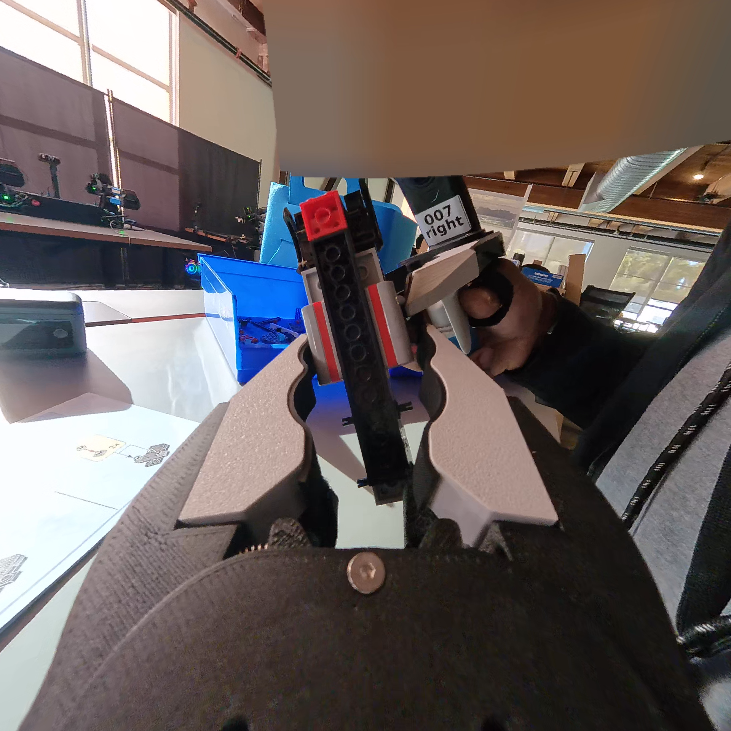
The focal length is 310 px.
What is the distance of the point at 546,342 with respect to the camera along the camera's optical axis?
0.890ft

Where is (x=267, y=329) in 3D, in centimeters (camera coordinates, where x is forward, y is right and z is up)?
(53.1, -17.0, 6.3)

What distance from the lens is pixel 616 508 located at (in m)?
0.185

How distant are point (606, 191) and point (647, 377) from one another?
5.813 metres

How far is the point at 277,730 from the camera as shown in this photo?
0.120ft

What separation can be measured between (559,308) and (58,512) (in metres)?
0.380

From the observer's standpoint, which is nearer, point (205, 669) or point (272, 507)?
point (205, 669)

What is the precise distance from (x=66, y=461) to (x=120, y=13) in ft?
15.628

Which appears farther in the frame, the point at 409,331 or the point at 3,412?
the point at 3,412

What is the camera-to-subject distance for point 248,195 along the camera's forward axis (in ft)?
14.409

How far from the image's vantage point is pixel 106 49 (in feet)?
9.372

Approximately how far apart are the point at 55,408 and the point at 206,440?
0.878 feet

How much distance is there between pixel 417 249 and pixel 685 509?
2.467 meters

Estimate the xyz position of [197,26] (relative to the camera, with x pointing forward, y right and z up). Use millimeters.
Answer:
(3147, -1721, 3483)

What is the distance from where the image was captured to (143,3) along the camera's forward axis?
9.740ft

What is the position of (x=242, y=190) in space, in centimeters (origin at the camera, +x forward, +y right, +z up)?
(427.7, -171.2, 243.4)

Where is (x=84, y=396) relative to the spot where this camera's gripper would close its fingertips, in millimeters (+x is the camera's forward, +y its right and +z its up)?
(115, -246, -44)

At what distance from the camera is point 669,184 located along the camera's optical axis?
16.378 feet

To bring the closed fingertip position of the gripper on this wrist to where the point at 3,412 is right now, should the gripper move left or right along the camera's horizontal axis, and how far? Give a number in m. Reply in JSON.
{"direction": "left", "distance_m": 0.272}

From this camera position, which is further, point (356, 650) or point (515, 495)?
point (515, 495)

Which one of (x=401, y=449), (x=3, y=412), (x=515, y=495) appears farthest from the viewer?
(x=3, y=412)

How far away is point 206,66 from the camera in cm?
354.8

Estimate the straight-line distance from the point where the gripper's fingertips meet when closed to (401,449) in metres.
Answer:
0.063

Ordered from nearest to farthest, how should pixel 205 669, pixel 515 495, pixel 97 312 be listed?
pixel 205 669
pixel 515 495
pixel 97 312

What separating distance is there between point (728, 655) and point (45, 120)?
422.4 centimetres

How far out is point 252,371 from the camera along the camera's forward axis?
34.3cm

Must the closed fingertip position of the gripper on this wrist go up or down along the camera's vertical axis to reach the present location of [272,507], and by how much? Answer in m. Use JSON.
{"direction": "down", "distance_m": 0.047}
